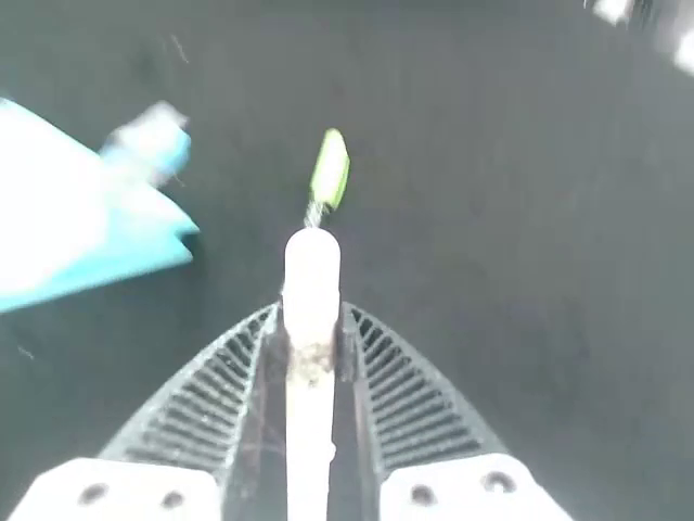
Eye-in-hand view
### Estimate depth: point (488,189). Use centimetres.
35.0

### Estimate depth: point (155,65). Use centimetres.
33.7

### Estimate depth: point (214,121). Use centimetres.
33.3

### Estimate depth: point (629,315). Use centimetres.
33.7

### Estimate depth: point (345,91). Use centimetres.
35.5

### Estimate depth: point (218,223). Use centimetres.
31.4

